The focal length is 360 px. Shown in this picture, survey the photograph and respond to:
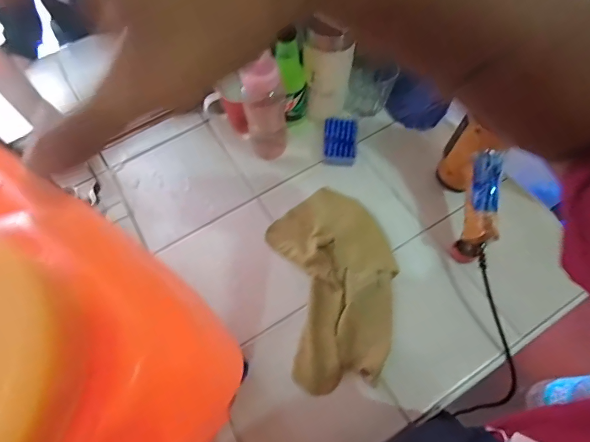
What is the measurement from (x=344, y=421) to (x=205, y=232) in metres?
0.352

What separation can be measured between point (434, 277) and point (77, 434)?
0.534 metres

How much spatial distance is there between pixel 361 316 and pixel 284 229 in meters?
0.182

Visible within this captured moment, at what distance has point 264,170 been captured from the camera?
653mm

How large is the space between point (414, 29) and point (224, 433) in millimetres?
505

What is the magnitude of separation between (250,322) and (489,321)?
13.77 inches

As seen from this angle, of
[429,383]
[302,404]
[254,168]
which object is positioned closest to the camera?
[302,404]

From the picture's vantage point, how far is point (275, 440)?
47.9cm

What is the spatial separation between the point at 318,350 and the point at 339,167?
31.2 centimetres

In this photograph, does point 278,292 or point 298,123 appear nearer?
point 278,292

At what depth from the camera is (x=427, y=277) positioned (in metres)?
0.587

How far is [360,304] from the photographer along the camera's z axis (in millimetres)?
548

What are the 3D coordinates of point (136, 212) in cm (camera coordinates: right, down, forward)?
(-27.6, -1.5, 62.0)

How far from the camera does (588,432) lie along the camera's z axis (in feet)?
0.765

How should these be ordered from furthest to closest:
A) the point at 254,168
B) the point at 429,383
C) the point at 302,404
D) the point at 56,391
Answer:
the point at 254,168 → the point at 429,383 → the point at 302,404 → the point at 56,391

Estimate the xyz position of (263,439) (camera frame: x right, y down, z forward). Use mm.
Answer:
(-42, 289, 479)

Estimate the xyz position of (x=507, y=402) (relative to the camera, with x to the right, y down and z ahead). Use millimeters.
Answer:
(297, 254, 524)

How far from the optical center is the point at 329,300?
21.17 inches

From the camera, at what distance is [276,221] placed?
0.607 metres

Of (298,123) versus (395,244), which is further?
(298,123)

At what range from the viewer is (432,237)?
0.603 m

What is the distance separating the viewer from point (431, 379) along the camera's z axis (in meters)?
0.565

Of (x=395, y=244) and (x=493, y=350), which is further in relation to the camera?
(x=395, y=244)
